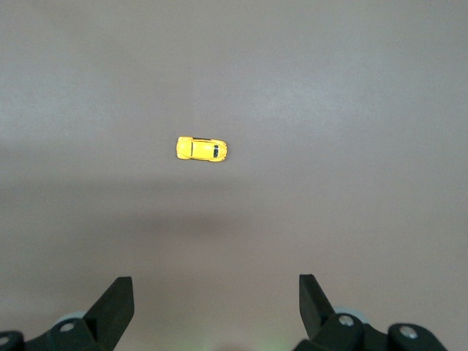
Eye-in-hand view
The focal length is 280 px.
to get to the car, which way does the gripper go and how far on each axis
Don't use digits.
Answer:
left: five centimetres, up: seven centimetres, forward: forty-four centimetres
